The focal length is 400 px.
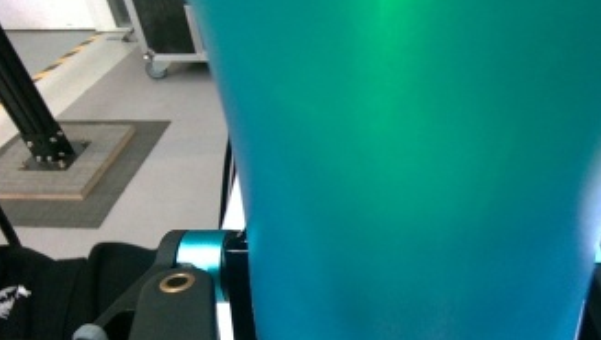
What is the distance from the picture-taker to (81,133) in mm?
1700

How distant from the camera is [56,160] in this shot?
151.6 centimetres

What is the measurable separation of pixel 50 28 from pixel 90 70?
898 millimetres

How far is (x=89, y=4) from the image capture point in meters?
2.630

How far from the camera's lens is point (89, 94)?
6.787 feet

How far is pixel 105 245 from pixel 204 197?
97.9 cm

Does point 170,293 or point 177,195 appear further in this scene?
point 177,195

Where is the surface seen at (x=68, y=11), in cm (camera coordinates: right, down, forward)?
(-147.2, -100.9, 272.3)

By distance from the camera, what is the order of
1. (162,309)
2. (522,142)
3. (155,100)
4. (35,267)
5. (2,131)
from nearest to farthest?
(522,142)
(162,309)
(35,267)
(2,131)
(155,100)

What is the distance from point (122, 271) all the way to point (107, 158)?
1312 mm

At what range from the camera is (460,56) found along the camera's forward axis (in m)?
0.037

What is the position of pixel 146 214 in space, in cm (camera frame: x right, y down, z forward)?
(-48.3, 14.1, 130.1)

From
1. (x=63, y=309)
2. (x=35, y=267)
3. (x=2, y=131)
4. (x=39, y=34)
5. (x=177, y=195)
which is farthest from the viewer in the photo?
(x=39, y=34)

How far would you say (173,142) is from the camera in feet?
5.403

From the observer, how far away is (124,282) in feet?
1.106

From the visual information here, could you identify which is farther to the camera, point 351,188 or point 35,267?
point 35,267

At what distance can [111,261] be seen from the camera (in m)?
0.353

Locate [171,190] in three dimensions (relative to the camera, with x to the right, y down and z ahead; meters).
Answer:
(-0.431, 0.070, 1.395)

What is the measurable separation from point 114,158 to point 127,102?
50.1 centimetres

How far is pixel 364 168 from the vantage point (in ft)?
0.145

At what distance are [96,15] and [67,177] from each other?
1.636m

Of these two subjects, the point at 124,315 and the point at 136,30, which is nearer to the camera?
the point at 124,315

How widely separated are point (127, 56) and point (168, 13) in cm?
66.7
